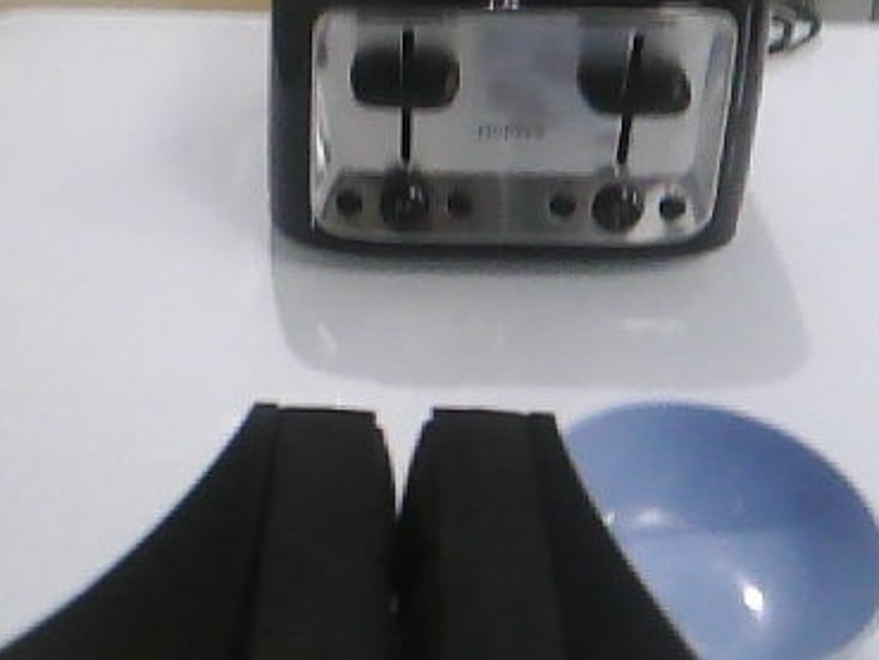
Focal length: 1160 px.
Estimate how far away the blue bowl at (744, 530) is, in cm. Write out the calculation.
Actual size ≈ 12.3 cm
Opposite edges: (651, 403), (839, 658)
Size in pixels = √((839 − 651)² + (658 − 403)²) = 317 px
Depth = focal length × actual size ÷ size in pixels = 1160 × 12.3 ÷ 317 = 45.0 cm
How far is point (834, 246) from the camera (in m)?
0.679
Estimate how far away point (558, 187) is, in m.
0.624
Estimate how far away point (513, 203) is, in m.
0.626
